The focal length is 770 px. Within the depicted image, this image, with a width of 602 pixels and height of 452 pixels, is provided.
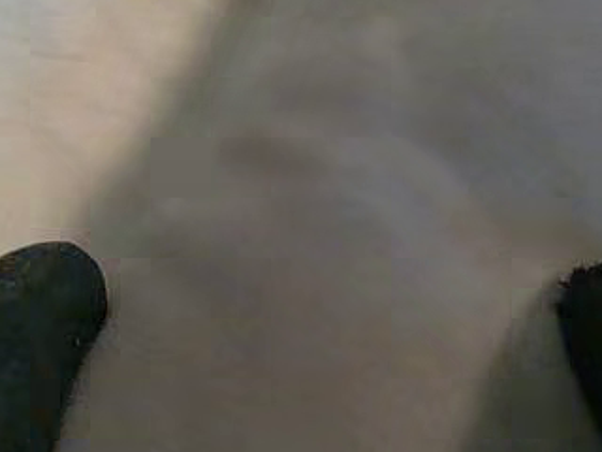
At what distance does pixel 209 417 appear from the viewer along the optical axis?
0.277ft

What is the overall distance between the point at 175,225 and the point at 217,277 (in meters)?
0.014

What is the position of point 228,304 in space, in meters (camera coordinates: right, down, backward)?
(-0.009, 0.010, -0.094)

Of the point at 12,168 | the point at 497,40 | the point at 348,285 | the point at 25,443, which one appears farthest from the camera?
the point at 12,168

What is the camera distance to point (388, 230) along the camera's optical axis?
0.329ft

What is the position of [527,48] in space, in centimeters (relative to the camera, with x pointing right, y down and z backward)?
(3.4, -2.7, -11.8)

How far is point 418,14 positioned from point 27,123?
0.102 meters

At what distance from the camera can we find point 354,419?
0.085 metres

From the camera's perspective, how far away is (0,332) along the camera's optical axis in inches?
3.13

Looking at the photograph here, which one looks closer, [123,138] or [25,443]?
[25,443]

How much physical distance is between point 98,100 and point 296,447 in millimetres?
141

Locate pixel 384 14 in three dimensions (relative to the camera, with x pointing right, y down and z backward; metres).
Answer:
(0.014, -0.035, -0.129)

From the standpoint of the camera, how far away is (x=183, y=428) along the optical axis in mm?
85

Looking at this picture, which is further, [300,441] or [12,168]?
[12,168]

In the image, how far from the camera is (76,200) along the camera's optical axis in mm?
183

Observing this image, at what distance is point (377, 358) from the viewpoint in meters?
0.090

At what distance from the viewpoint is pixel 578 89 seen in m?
0.113

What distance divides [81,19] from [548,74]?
0.139 m

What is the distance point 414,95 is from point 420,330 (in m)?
0.039

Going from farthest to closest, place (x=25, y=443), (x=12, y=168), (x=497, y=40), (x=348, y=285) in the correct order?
1. (x=12, y=168)
2. (x=497, y=40)
3. (x=348, y=285)
4. (x=25, y=443)

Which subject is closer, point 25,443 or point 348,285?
point 25,443

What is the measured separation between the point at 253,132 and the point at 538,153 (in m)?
0.041

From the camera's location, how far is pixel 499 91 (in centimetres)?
11.4
